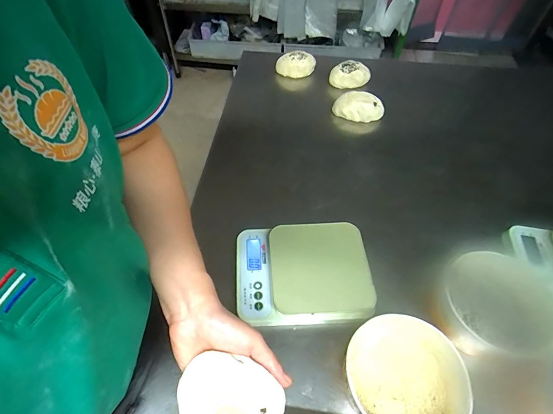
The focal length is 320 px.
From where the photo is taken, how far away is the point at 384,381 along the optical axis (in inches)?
15.29

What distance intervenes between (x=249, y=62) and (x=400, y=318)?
694 millimetres

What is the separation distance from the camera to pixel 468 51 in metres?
2.287

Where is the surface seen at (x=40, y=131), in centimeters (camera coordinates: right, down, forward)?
(-12.6, -4.0, 16.1)

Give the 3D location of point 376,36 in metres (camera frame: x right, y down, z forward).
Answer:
(0.600, -1.033, 1.950)

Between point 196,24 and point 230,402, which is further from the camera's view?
point 196,24

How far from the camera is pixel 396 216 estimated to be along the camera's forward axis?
1.934ft

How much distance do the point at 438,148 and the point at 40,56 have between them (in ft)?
2.800

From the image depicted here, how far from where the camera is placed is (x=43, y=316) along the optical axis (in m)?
0.172

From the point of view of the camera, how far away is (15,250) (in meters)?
0.155

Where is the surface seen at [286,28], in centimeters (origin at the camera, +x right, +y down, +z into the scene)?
(5.6, -104.3, 185.3)

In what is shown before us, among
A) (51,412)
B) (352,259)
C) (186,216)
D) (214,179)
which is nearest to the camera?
(51,412)

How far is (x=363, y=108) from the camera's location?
0.665 metres

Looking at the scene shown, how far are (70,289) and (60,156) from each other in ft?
0.256

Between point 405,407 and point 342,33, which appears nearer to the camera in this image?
point 405,407

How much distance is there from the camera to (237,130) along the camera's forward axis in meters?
0.788

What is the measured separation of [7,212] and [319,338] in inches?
15.17

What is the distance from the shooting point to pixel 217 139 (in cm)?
79.5

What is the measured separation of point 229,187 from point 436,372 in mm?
577

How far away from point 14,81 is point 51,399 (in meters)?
0.216

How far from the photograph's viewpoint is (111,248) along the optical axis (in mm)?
227

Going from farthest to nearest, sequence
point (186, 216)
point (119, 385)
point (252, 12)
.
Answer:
point (252, 12) > point (186, 216) > point (119, 385)
